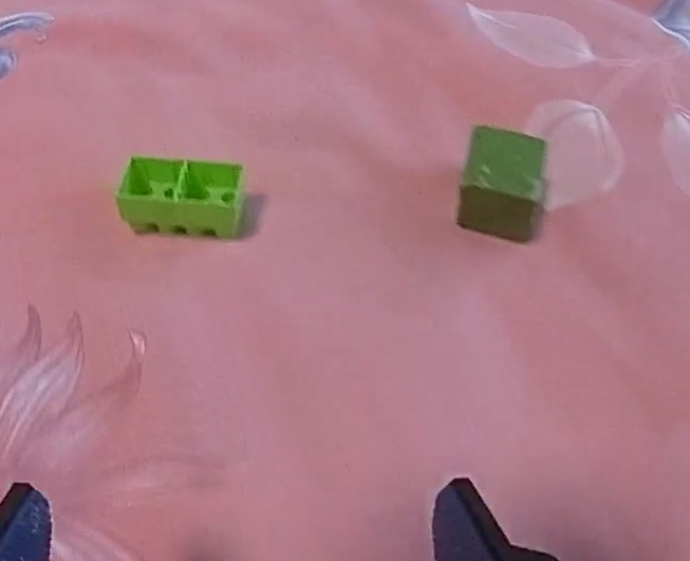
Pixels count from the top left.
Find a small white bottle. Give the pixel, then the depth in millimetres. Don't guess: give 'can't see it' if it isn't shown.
can't see it
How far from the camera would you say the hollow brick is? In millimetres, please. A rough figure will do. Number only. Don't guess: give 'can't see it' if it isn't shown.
222
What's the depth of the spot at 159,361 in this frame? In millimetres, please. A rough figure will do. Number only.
204
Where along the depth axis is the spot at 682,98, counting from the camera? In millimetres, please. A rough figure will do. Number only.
280
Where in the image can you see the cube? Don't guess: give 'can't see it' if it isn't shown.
500,183
